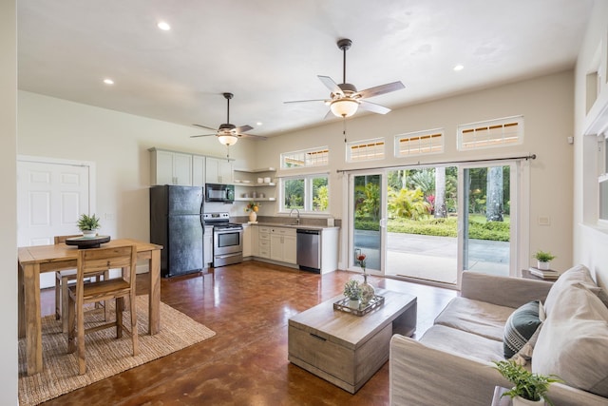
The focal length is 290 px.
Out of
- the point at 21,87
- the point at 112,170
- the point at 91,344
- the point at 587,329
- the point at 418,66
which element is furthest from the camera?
the point at 112,170

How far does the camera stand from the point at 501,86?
13.3 feet

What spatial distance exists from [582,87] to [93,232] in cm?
542

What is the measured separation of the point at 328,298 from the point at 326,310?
161 cm

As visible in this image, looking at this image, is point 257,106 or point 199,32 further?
point 257,106

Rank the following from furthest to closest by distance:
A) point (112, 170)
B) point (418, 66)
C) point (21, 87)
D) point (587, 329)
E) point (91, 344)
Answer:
point (112, 170) → point (21, 87) → point (418, 66) → point (91, 344) → point (587, 329)

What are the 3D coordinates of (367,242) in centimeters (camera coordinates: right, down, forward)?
(123, 78, 555)

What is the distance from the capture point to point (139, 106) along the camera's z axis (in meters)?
4.88

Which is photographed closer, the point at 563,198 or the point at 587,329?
the point at 587,329

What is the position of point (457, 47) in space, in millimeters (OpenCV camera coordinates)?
(1630, -1655, 3033)

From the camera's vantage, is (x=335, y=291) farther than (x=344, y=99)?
Yes

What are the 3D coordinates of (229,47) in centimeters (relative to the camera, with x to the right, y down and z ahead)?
(-80, -166, 305)

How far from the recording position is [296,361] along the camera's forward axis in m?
2.39

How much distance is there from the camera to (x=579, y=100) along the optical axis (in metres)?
3.14

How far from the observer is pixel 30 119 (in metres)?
4.33

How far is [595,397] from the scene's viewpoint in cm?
102

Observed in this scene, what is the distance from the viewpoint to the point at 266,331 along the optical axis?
9.98ft

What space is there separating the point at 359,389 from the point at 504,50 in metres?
3.66

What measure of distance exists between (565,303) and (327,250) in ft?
13.9

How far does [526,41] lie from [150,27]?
3.75m

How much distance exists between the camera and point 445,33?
2.80m

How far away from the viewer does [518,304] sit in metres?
2.52

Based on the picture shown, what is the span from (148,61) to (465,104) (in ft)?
14.4
